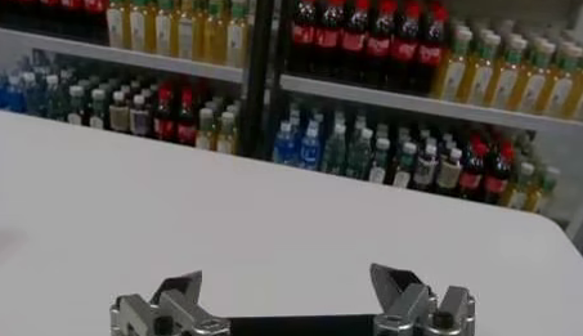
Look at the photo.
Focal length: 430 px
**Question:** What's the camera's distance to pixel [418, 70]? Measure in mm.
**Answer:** Its depth is about 1228 mm.

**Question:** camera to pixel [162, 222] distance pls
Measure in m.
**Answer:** It's roughly 0.417 m from the lens.

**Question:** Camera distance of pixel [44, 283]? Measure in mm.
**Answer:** The depth is 324 mm.

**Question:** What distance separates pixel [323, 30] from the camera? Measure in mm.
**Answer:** I'd say 1204 mm.

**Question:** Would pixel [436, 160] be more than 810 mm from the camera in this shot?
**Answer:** yes

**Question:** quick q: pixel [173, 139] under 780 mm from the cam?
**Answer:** no

